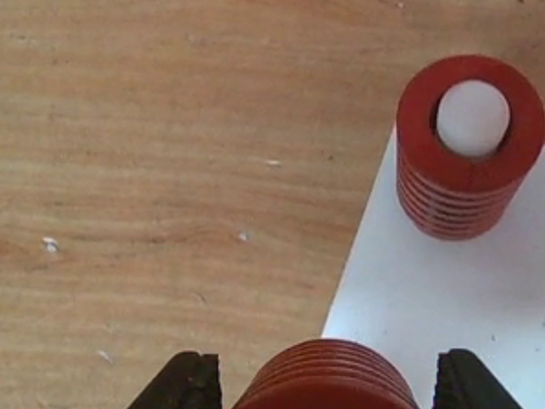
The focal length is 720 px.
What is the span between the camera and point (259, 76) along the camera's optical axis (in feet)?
0.725

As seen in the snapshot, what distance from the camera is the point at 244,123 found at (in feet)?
0.715

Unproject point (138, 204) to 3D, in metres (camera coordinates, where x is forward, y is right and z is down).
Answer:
(0.217, -0.040, 0.000)

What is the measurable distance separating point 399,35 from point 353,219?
60 mm

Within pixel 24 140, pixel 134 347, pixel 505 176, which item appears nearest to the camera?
pixel 505 176

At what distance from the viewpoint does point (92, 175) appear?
8.72 inches

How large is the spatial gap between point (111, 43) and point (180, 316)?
91mm

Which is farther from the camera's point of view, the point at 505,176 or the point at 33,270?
the point at 33,270

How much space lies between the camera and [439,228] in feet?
0.568

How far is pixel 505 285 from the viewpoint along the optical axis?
18.1 cm

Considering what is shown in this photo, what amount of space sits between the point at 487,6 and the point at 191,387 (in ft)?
0.570

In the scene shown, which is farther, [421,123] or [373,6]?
[373,6]

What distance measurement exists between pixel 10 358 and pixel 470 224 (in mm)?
135

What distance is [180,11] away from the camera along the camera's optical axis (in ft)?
0.755

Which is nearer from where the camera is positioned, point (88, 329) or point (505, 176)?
point (505, 176)

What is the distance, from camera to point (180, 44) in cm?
22.7

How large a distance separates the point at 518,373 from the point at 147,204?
114 mm

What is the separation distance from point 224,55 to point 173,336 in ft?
0.284

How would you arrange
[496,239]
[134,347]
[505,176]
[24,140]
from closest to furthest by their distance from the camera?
[505,176]
[496,239]
[134,347]
[24,140]

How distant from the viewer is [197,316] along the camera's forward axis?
0.679 feet

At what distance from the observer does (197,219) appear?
21.3cm

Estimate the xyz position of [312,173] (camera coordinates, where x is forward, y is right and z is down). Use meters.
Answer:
(0.211, 0.012, -0.009)

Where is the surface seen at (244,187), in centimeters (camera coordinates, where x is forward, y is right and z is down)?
(21.3, -0.8, -0.5)
